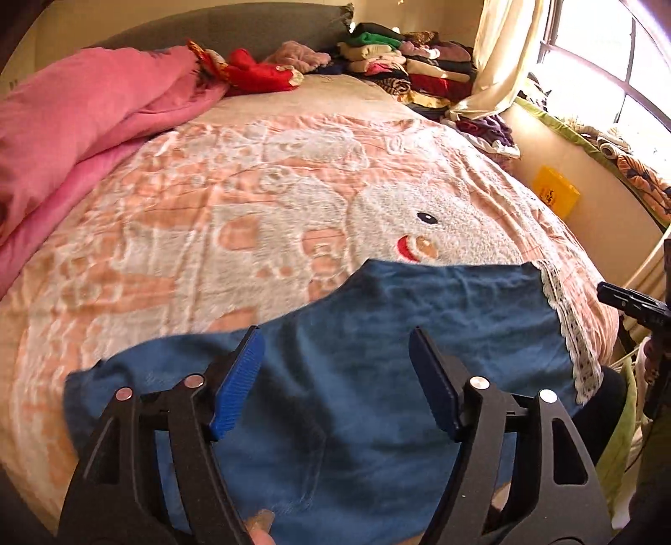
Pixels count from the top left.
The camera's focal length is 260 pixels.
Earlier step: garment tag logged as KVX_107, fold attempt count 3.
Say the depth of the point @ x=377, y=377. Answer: It's 17.6 centimetres away.
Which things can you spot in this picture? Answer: A bed with a patterned cover, a blue garment with lace trim, a pink blanket, stacks of folded clothes, a window with a curtain, and black gripper jaws.
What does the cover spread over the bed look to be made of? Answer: Soft fabric
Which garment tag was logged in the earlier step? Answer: KVX_107
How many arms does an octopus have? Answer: Eight arms
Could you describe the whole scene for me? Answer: A blue garment with a lace edge is laid out on a bed with a peach and white patterned cover, while black gripper jaws reach in from the bottom. A pink blanket is bunched up on the left, and folded clothes are stacked near the head of the bed. Bright light comes in through a window on the right.
